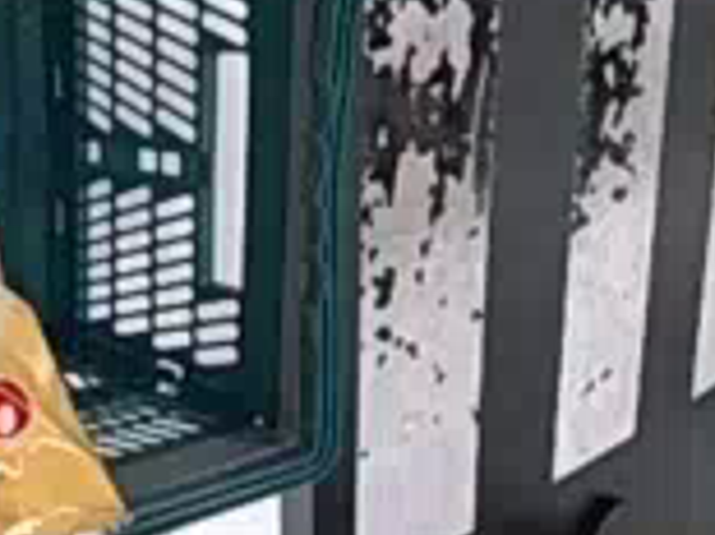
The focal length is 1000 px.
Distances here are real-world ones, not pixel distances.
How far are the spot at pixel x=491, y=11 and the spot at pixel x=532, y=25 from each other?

0.15 m

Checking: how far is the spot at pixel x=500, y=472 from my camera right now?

2.36 m

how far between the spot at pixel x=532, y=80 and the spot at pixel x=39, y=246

1.83 m

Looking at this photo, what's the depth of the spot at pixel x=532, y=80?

2.16 m

